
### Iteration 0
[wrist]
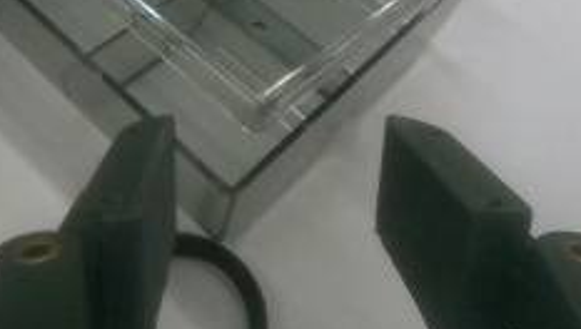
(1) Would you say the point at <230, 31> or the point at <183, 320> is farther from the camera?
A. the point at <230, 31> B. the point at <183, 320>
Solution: A.
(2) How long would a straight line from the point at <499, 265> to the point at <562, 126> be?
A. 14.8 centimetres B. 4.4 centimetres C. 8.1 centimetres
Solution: A.
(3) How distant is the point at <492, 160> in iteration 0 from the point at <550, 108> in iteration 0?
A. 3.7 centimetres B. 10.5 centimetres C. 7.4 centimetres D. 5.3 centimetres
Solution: A.

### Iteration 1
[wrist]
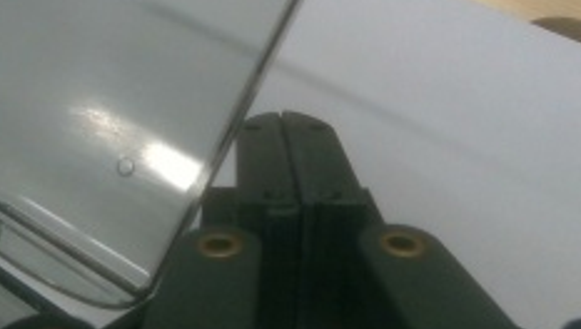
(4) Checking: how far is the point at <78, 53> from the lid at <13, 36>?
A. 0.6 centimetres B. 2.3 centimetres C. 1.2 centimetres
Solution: B.

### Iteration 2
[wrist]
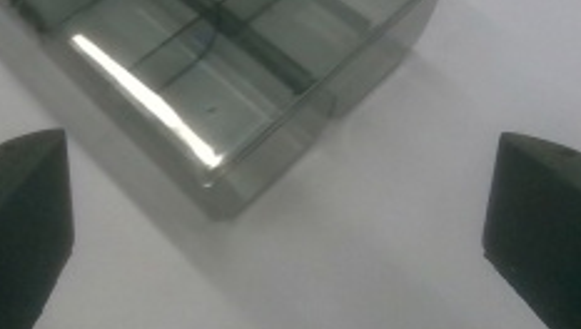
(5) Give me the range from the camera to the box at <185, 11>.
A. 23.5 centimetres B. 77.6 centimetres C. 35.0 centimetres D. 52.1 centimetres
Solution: A.
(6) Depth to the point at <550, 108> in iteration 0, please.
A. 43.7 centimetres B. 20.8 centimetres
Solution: B.
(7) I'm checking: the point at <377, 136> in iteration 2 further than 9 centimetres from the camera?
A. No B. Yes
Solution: B.
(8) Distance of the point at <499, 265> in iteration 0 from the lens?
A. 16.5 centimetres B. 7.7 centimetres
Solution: B.
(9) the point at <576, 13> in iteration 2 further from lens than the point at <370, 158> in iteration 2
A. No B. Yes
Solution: B.
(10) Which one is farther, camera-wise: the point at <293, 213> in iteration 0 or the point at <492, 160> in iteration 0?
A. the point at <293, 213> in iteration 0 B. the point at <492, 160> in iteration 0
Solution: B.
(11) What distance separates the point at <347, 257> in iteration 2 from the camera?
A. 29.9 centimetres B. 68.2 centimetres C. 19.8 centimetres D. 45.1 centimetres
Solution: C.
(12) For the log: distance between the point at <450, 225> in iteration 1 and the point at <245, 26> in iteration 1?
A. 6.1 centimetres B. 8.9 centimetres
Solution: B.
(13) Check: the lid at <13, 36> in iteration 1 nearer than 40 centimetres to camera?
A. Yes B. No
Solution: A.
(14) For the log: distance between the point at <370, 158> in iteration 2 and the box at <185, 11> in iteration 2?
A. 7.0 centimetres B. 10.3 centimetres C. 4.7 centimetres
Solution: B.
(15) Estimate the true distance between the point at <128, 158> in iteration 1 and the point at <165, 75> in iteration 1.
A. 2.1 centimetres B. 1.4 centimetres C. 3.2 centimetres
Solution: C.
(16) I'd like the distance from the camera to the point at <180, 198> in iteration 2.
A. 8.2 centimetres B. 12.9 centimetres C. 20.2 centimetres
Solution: C.
